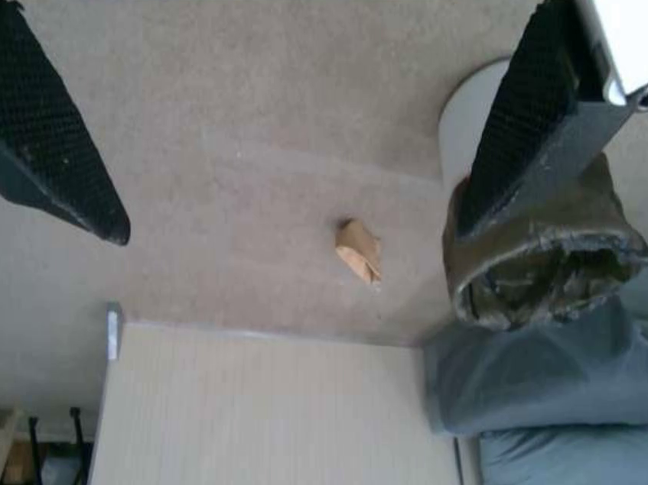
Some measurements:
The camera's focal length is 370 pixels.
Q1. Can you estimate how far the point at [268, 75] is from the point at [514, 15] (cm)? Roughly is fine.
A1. 39 cm

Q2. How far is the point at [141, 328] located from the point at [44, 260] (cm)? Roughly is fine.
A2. 44 cm

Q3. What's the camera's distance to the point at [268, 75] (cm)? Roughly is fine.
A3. 62 cm

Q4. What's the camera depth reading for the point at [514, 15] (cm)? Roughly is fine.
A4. 55 cm

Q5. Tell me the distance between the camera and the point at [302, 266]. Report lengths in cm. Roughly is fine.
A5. 114 cm

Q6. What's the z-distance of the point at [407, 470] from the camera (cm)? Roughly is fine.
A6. 155 cm

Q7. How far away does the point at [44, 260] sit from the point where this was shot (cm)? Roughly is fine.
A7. 108 cm

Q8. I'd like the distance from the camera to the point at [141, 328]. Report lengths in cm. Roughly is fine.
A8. 145 cm

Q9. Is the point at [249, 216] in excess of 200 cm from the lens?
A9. No

